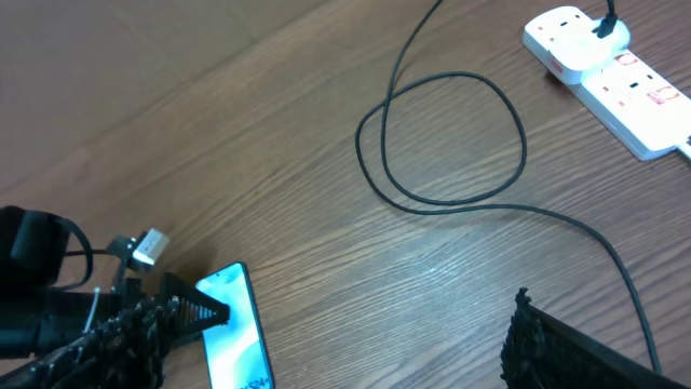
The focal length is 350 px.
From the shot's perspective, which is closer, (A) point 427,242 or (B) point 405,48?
(A) point 427,242

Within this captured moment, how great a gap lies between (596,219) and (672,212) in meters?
0.063

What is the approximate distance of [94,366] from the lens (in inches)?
2.61

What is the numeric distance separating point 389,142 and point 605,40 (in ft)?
0.805

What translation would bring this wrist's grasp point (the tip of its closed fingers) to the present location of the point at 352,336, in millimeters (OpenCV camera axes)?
(11, 121, 286)

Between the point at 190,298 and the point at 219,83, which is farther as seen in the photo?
the point at 219,83

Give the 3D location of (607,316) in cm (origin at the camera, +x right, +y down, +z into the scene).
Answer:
(24.4, 11.3, 31.9)

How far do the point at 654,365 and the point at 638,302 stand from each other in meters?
0.052

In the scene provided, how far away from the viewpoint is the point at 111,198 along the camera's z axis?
57.8 cm

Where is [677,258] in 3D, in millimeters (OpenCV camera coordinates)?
(307, 60, 318)

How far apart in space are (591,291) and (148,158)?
636 mm

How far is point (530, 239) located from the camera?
1.184ft

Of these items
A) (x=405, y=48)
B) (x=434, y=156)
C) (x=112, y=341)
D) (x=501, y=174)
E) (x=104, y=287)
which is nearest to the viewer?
(x=112, y=341)

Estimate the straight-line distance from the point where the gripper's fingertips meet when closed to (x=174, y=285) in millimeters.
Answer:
298

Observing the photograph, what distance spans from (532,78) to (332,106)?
26.0cm

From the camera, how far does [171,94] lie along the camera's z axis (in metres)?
0.628

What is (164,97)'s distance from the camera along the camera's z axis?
24.80 inches

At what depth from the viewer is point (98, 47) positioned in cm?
52.5

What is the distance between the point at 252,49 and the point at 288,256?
14.93 inches

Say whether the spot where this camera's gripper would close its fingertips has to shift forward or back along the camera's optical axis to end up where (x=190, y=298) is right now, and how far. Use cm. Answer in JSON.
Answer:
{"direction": "forward", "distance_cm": 25.2}

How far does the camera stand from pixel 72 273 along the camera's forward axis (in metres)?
0.542

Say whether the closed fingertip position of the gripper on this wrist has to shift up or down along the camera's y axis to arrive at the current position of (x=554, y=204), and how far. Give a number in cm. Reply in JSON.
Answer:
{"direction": "up", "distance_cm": 2.3}

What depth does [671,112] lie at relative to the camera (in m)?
0.338

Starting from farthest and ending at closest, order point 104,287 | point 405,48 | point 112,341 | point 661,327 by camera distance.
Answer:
point 104,287 → point 405,48 → point 661,327 → point 112,341

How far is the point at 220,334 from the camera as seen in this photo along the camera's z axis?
1.382 feet

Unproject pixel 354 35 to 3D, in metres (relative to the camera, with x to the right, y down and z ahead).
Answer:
(0.019, -0.245, 0.542)

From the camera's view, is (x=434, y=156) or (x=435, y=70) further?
(x=435, y=70)
